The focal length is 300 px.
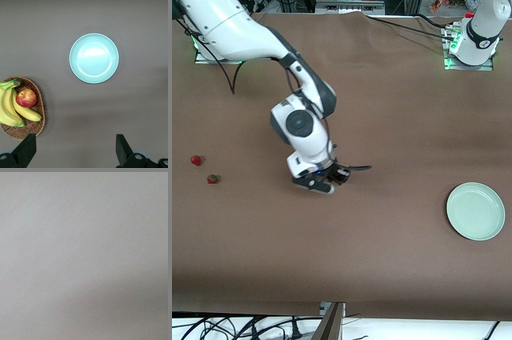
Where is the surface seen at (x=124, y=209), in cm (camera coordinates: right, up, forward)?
(2.4, 2.8, 19.7)

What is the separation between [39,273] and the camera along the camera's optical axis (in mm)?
201

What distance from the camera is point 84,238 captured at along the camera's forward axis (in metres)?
0.198

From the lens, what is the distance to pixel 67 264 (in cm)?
19.9

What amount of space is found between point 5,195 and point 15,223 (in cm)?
2.0

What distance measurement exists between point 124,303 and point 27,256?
2.80 inches

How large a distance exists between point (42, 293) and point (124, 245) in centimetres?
6.1

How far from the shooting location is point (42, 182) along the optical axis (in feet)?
0.668

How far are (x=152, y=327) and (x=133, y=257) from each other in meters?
0.045

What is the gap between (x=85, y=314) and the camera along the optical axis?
0.198 metres

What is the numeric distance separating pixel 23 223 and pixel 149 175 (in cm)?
8.3

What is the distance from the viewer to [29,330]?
7.90 inches

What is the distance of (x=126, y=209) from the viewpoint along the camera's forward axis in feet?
0.645

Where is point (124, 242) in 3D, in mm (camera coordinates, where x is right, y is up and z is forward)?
(24, 8, 196)

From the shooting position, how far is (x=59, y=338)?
199 mm

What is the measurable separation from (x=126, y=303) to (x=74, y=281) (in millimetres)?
36

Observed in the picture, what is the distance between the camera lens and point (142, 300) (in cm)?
19.6

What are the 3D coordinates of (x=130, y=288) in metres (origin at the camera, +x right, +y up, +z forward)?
(0.028, -0.021, 0.196)
